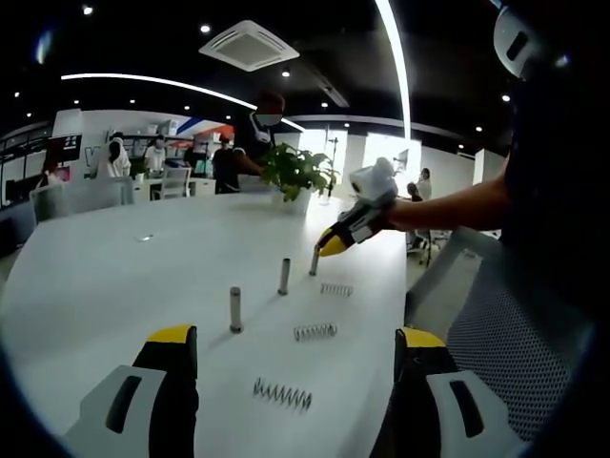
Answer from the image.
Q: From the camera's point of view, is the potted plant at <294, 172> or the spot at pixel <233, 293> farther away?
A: The potted plant at <294, 172>
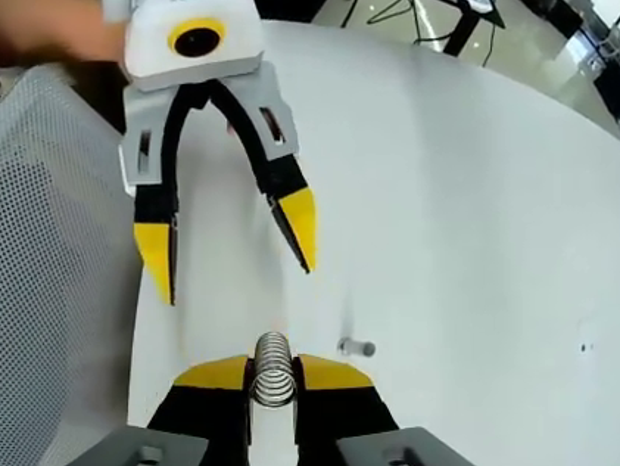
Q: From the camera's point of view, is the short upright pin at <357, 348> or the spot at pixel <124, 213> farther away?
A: The spot at pixel <124, 213>
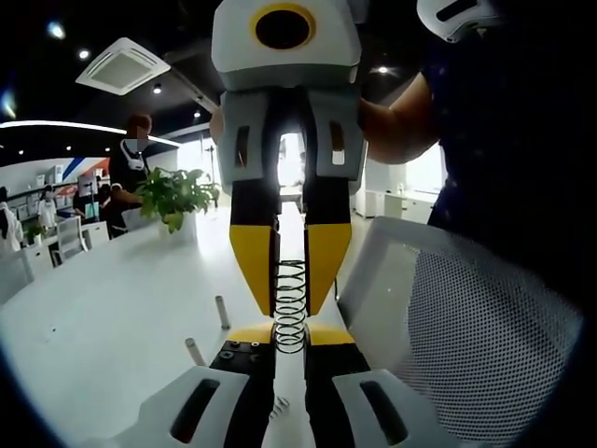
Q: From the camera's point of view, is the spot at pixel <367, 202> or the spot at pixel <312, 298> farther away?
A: The spot at pixel <367, 202>
